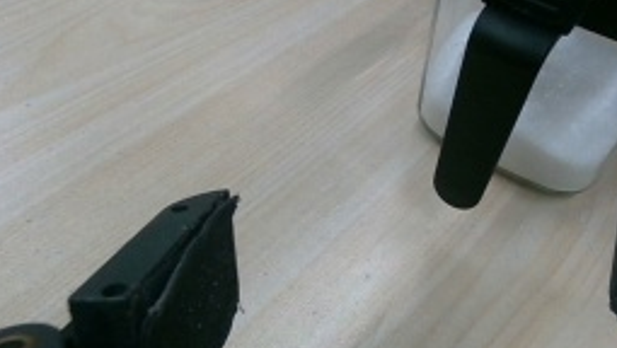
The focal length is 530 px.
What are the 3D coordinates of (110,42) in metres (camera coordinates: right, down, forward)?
(-0.083, -0.056, 0.237)

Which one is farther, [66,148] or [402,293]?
[66,148]

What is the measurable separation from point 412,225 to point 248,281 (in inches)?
2.20

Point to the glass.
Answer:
[584, 114]

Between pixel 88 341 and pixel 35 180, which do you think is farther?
pixel 35 180

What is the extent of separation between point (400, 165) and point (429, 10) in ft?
0.336

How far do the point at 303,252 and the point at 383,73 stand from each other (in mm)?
93

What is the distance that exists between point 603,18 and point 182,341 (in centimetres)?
11.9

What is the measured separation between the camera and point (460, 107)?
134 mm

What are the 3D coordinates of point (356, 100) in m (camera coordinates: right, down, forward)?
(0.020, -0.030, 0.212)

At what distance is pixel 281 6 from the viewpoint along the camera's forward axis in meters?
0.254

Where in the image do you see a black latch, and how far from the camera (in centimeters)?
(485,102), 13.0 centimeters

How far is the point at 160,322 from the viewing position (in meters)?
0.070

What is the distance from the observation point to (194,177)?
0.619ft

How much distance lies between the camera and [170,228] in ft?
0.272

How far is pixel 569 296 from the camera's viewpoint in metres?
0.153

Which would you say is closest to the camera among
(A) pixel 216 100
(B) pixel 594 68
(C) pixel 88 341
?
(C) pixel 88 341

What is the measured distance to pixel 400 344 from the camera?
0.483ft

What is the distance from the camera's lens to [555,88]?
148mm
